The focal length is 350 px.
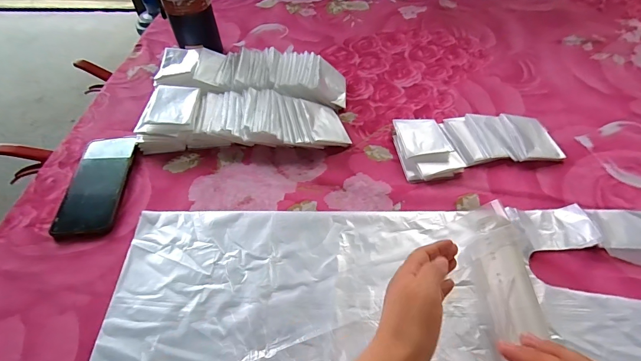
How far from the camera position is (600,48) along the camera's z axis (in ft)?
2.05

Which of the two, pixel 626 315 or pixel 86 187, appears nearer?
pixel 626 315

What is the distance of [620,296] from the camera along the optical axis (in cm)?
35.8

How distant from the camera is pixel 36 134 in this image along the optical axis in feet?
4.39

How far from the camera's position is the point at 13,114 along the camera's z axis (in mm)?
1429

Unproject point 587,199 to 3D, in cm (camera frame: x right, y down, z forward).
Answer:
(33.9, 2.4, 43.8)

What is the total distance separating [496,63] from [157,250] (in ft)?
2.04

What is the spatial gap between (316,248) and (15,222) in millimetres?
385

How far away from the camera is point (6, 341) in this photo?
35.5 cm

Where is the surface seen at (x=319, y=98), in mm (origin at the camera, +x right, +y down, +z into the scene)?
(-1, -126, 530)

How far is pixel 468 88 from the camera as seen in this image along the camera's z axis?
0.58m

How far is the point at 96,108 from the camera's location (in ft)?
1.87

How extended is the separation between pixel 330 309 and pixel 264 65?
1.249 ft

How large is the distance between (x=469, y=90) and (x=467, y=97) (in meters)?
0.02

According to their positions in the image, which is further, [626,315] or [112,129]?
[112,129]

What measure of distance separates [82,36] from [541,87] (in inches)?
85.45

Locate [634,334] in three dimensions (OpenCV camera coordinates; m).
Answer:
(0.306, 0.150, 0.336)

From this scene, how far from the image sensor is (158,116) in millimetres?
486

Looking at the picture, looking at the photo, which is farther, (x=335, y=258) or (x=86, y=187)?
(x=86, y=187)

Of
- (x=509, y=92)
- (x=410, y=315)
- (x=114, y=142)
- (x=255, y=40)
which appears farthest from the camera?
(x=255, y=40)

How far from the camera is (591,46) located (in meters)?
0.63

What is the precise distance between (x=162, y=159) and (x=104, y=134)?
12.0 centimetres

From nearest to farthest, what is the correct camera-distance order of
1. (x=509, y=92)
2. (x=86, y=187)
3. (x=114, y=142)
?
(x=86, y=187) → (x=114, y=142) → (x=509, y=92)
